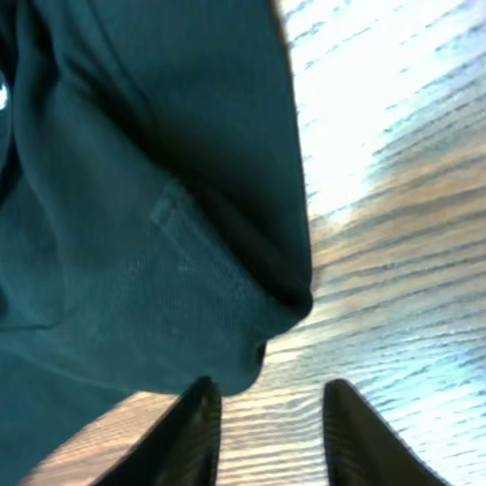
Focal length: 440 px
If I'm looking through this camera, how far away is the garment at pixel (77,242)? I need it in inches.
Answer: I'd estimate 7.1 inches.
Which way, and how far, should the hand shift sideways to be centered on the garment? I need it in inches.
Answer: Close to 3.1 inches to the left.
